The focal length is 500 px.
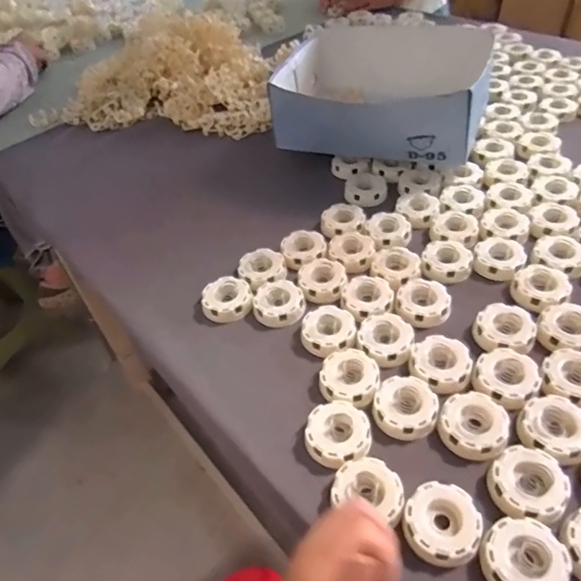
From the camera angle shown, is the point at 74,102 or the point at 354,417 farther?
the point at 74,102

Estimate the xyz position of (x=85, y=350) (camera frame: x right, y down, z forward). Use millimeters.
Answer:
(-721, 212, 1753)

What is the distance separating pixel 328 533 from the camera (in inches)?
11.20

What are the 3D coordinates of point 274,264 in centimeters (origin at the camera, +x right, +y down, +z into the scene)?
(-2.3, -3.7, 69.4)

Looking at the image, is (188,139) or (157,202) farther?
(188,139)

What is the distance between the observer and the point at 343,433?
509mm

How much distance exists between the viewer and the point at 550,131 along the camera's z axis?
2.852ft

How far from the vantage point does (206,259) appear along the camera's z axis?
31.80 inches

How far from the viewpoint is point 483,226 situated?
0.709m

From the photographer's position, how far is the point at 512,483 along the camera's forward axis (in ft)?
1.482

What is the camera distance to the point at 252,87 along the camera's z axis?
106.2 cm

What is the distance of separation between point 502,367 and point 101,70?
114.8 cm

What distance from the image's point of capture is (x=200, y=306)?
663 mm

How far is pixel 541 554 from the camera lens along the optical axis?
1.364 ft

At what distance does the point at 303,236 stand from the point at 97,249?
0.337 m

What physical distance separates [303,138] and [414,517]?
614mm

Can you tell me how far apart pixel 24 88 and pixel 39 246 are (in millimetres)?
407

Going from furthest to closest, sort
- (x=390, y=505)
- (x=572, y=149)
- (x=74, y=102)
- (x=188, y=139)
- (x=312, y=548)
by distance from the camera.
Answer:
(x=74, y=102) > (x=188, y=139) > (x=572, y=149) > (x=390, y=505) > (x=312, y=548)

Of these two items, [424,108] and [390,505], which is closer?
[390,505]

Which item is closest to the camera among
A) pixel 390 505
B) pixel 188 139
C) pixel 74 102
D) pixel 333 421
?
pixel 390 505

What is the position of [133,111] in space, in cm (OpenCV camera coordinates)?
(-34.1, -38.9, 107.9)

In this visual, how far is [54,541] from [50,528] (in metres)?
0.039

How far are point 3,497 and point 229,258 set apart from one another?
1012mm
